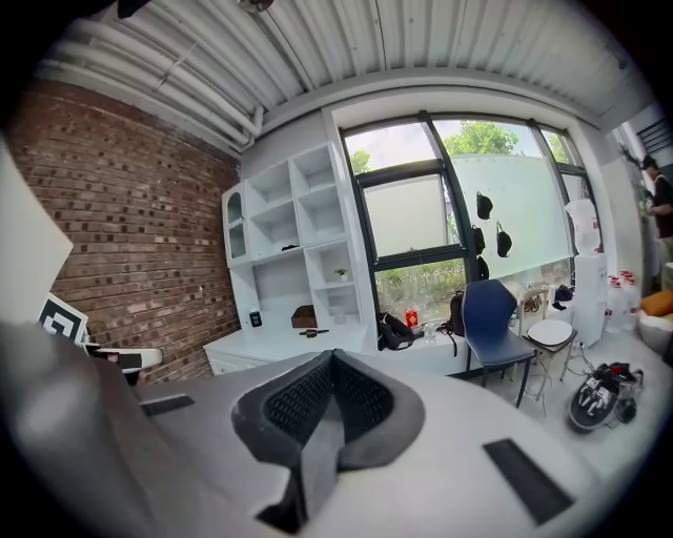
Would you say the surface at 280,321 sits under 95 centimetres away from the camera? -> No.
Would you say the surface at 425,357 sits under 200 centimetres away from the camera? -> Yes.
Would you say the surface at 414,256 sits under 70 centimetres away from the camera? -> No.
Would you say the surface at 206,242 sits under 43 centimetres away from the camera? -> No.
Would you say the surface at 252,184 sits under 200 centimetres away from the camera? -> Yes.
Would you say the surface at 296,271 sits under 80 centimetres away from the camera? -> No.
